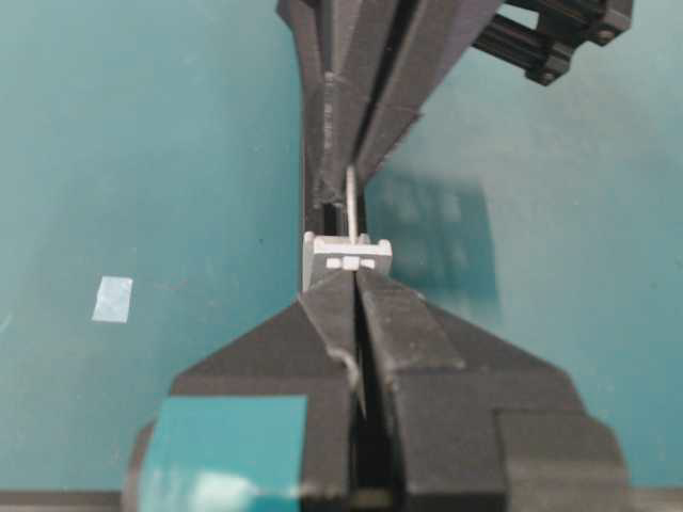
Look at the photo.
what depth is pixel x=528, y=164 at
0.294m.

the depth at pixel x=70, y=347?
0.213m.

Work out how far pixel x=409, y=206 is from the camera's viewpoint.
0.269m.

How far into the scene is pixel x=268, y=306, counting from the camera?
0.232m.

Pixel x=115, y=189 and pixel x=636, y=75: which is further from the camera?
Pixel x=636, y=75.

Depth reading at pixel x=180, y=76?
0.303m.

